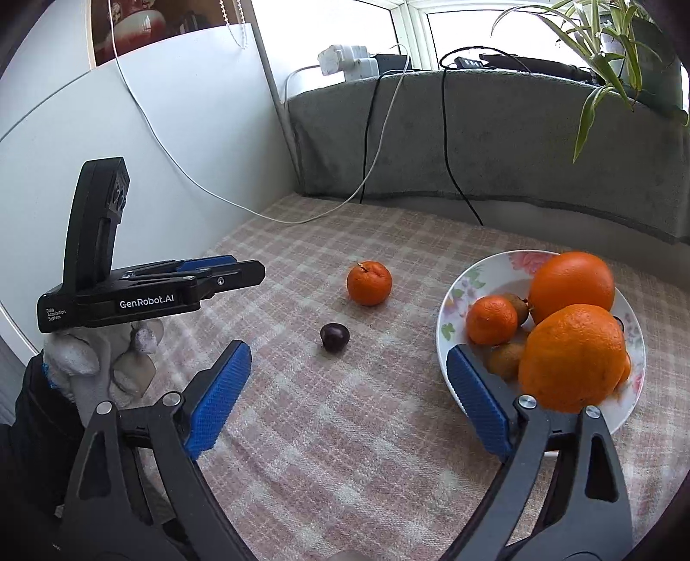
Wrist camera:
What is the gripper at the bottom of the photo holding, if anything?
Nothing, its jaws are open
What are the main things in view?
Grippers, a gloved hand, fruit, a plate, cables, a plant, a checked cloth
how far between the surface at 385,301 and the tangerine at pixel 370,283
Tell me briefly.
The surface at 385,301 and the tangerine at pixel 370,283 are 2.8 centimeters apart.
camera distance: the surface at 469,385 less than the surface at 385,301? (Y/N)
Y.
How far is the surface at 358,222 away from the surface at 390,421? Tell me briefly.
The surface at 358,222 and the surface at 390,421 are 27.4 centimeters apart.
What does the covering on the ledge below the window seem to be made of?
It seems to be made of a soft, plush grey fabric.
